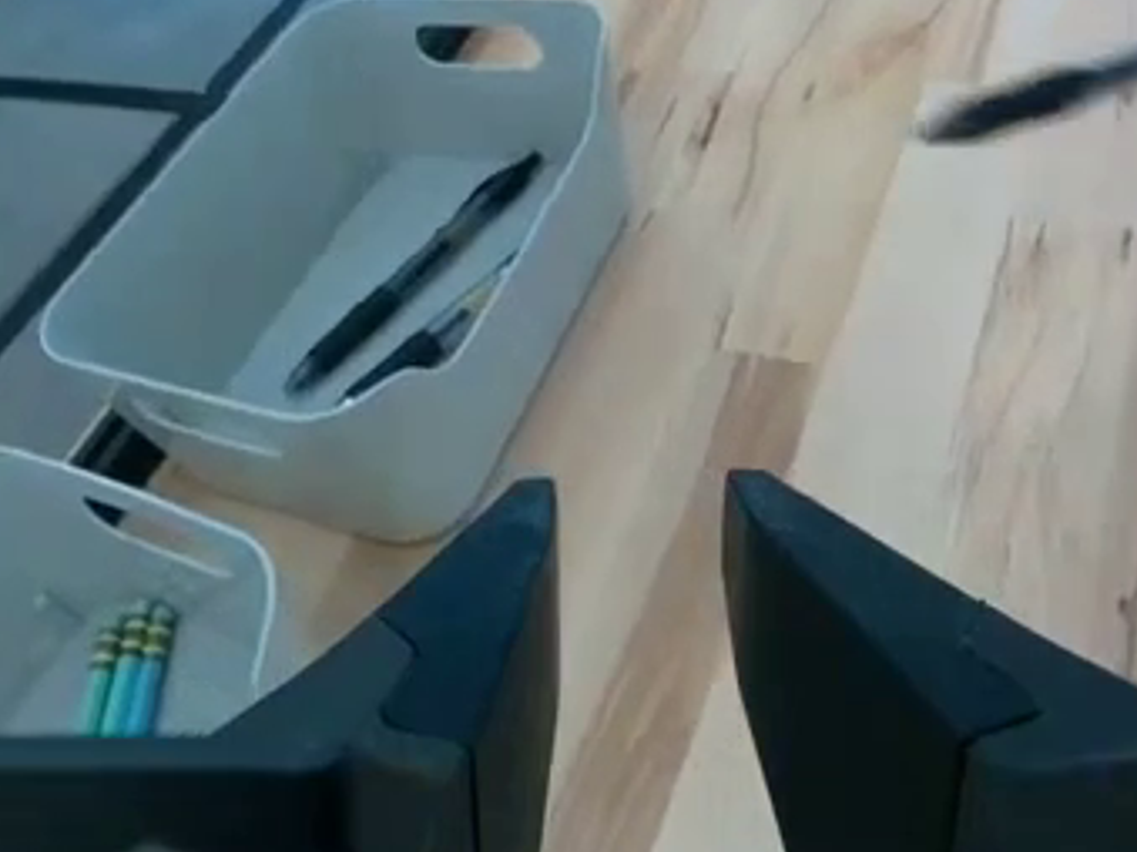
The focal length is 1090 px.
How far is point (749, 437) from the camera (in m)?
0.351
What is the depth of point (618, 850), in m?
0.279
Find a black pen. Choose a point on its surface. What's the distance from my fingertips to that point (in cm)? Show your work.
Where the fingertips would meet: pixel (635, 523), depth ~ 11.0 cm
Black pen: pixel (504, 186), depth ~ 45.4 cm
Ahead = object depth - fingertip depth = 45.4 - 11.0 = 34.4 cm
Right of the fingertips ~ -2.2 cm
Down from the fingertips ~ -8.0 cm
Straight-line distance = sqrt(ahead**2 + right**2 + down**2) = sqrt(34.4**2 + (-2.2)**2 + (-8.0)**2) = 35.4 cm
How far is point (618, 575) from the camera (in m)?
0.332
